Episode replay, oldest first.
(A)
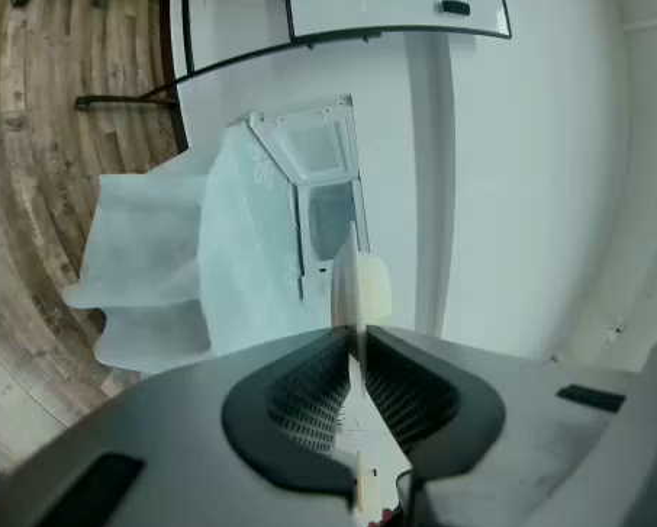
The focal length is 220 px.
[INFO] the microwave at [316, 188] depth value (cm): 80.7
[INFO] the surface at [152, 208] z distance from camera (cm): 30.6
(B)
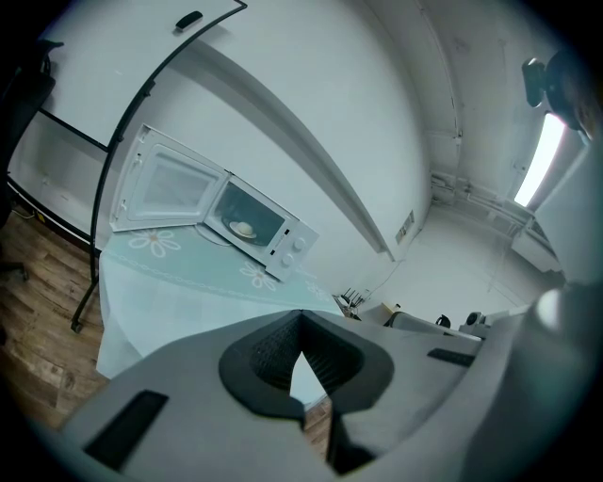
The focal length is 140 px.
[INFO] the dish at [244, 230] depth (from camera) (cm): 62.1
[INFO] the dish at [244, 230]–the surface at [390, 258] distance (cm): 299.7
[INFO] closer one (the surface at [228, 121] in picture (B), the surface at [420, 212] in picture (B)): surface at [228, 121] in picture (B)
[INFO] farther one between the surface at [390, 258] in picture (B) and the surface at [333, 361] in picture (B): surface at [390, 258] in picture (B)
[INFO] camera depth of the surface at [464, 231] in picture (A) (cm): 105.3
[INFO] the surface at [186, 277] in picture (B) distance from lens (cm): 28.2
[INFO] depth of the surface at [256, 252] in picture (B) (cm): 57.8
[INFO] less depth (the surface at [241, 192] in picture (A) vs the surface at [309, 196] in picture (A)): surface at [241, 192] in picture (A)
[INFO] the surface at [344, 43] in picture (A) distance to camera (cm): 70.1
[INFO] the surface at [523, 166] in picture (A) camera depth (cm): 81.3
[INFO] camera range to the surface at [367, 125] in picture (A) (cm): 92.4
